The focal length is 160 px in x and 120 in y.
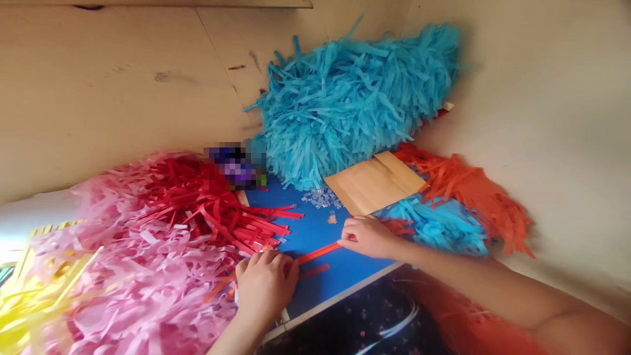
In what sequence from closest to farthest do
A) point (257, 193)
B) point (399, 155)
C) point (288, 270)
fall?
point (288, 270)
point (257, 193)
point (399, 155)

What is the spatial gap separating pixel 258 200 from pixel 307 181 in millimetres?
148

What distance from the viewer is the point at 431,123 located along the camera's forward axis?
43.7 cm

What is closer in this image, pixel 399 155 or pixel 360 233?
pixel 360 233

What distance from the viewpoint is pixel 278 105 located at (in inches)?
16.23

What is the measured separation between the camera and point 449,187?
0.406m

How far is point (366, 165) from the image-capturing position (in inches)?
17.73

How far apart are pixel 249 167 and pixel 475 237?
58.6 centimetres

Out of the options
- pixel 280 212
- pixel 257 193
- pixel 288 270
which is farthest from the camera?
pixel 257 193

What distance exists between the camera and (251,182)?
1.440 feet

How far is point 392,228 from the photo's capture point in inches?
13.55

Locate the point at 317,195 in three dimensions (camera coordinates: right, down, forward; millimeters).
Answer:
(-5, 66, 423)

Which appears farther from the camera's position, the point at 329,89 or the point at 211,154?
the point at 211,154

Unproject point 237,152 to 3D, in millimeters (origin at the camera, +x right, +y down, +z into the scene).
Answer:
(-231, -94, 438)

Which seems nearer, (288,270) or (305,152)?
(288,270)

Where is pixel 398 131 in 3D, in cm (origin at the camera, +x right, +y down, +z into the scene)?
(19.2, -14.9, 37.7)

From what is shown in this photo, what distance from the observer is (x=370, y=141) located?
409 mm

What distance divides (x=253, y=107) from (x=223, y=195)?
329mm

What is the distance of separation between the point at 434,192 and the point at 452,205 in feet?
0.182

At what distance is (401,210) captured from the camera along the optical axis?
1.254ft

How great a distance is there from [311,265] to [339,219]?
5.26 inches

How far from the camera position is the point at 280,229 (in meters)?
0.361

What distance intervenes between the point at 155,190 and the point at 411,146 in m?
0.768
